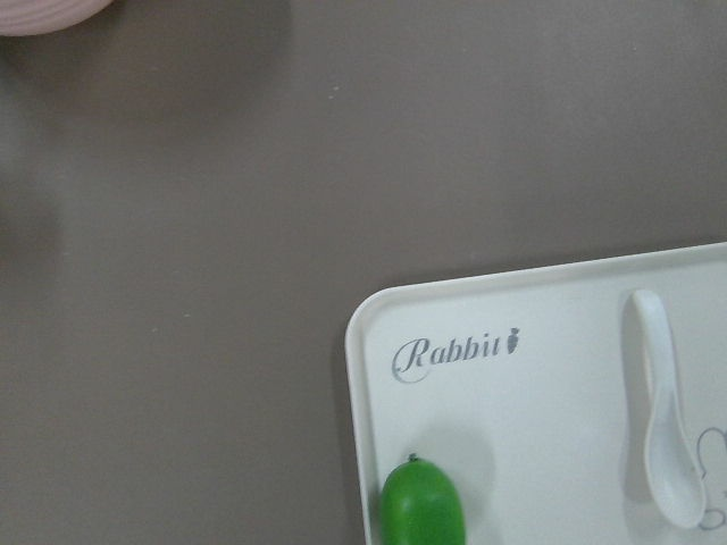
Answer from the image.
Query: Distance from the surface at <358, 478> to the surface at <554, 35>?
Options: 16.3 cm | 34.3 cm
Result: 34.3 cm
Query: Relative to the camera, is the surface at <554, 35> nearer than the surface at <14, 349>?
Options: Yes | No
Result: No
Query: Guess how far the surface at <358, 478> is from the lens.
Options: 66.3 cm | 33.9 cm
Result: 33.9 cm
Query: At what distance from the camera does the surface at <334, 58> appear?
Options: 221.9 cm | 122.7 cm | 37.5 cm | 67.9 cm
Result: 37.5 cm
